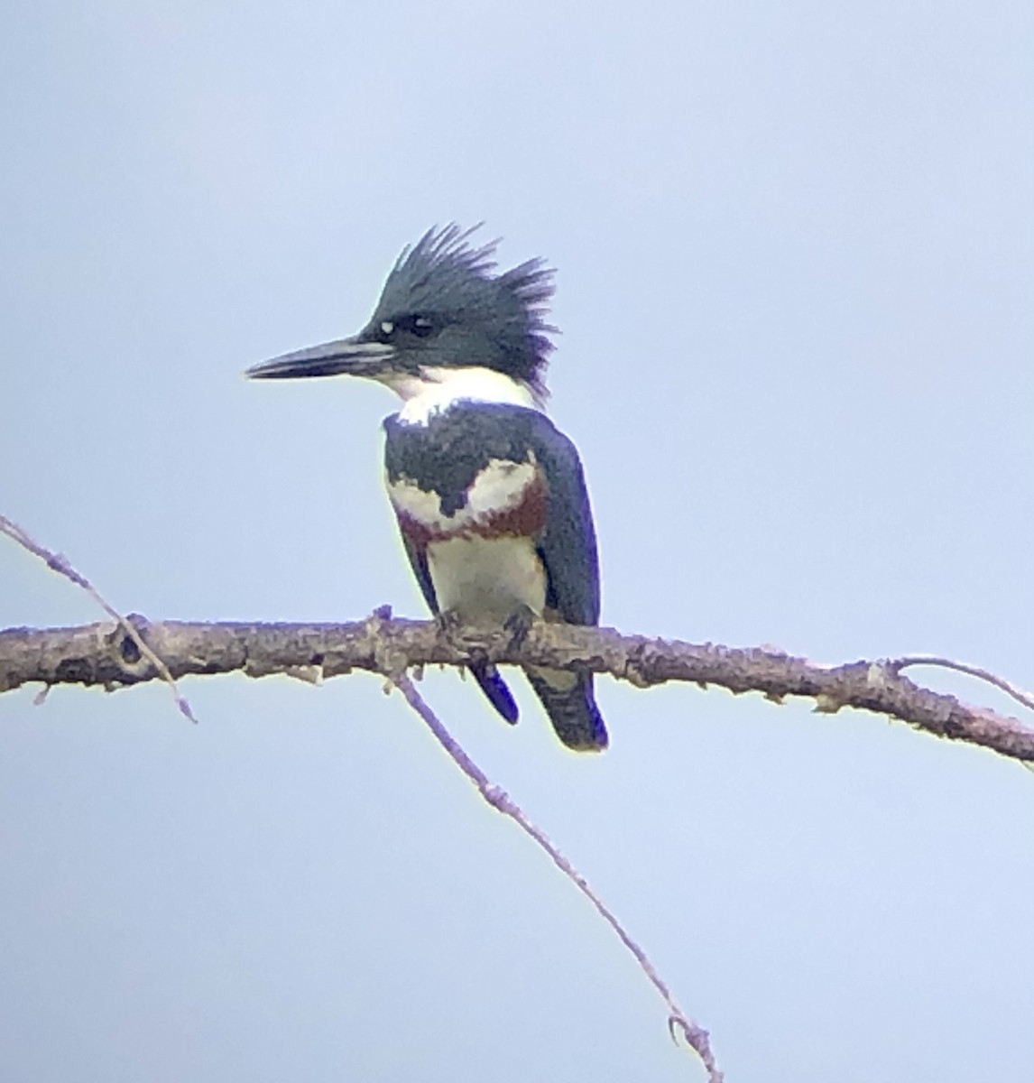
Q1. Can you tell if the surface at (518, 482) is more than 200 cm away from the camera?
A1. No

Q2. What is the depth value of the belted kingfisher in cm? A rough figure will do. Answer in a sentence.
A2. It's 102 cm away.

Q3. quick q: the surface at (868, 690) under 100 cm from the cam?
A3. Yes

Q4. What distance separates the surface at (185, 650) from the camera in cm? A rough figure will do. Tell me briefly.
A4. 85 cm or so.

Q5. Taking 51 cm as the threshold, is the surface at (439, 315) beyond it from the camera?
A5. Yes

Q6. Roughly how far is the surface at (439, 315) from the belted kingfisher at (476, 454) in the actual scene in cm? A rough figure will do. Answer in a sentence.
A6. I'd say 8 cm.

